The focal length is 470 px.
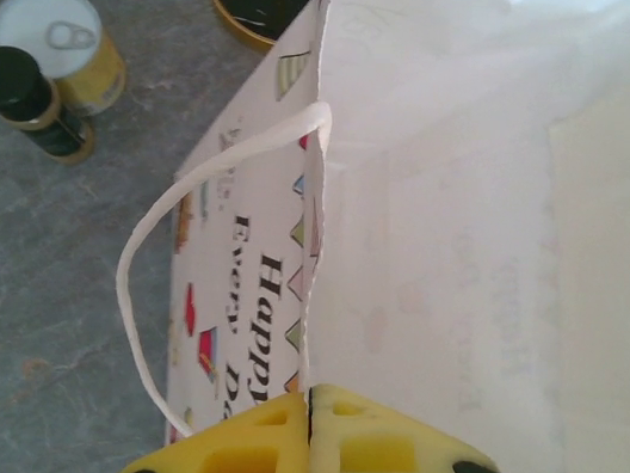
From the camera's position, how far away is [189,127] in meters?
0.392

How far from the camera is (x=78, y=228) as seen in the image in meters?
0.367

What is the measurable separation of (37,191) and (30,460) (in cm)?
20.0

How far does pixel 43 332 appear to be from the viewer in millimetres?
349

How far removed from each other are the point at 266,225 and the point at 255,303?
0.91 inches

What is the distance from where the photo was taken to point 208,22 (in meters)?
0.414

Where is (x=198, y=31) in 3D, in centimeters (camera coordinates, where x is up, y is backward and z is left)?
(18.0, -41.1, 10.2)

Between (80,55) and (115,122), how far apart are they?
64 mm

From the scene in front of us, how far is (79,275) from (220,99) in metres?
0.182

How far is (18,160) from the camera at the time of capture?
1.224 ft

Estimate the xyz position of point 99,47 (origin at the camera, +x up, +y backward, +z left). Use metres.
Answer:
(0.138, -0.339, 0.157)

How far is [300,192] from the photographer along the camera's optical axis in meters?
0.106

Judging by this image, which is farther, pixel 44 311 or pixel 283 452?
pixel 44 311

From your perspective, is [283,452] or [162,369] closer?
[283,452]

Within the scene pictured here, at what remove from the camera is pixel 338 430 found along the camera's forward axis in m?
0.072

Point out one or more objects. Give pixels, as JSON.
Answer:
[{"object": "paper bag", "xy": [496, 189]}]

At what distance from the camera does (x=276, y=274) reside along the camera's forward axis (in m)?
0.119

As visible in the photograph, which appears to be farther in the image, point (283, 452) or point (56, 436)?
point (56, 436)
